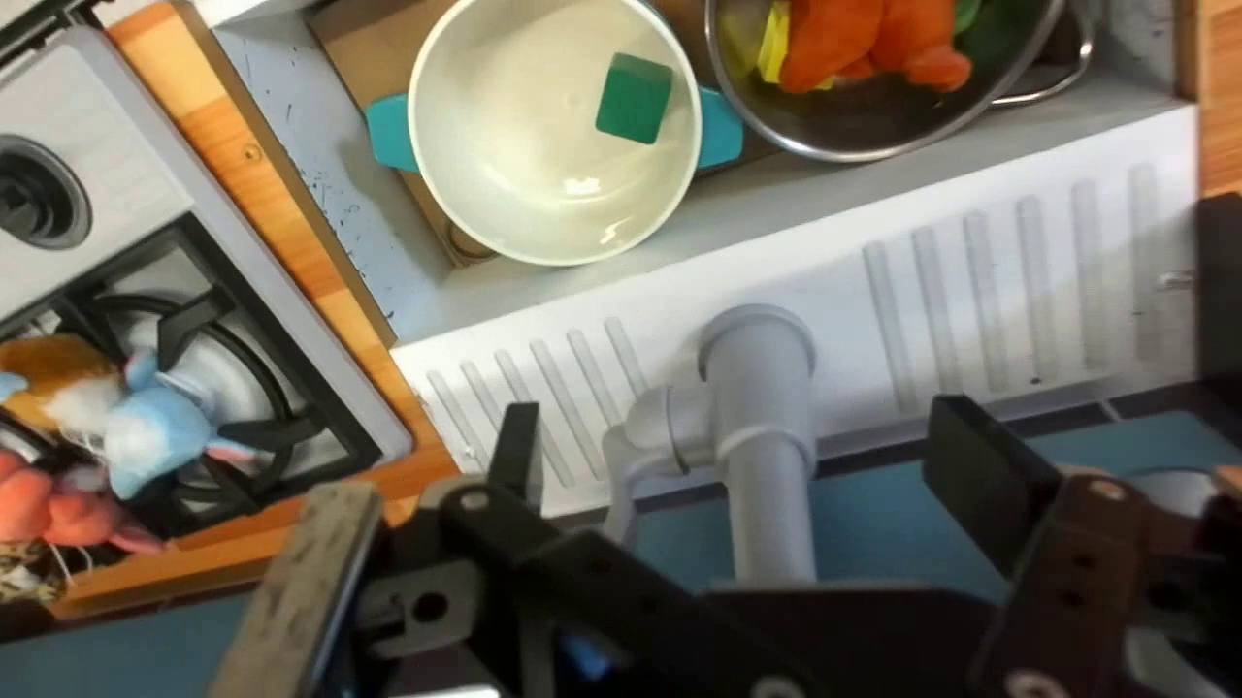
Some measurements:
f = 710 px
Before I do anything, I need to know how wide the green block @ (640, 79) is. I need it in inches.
1.1 inches
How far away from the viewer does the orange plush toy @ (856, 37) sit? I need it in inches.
10.9 inches
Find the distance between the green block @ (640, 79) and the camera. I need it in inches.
11.8 inches
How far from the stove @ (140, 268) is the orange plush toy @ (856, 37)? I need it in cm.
30.8 centimetres
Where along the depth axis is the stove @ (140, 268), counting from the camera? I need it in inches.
11.8 inches
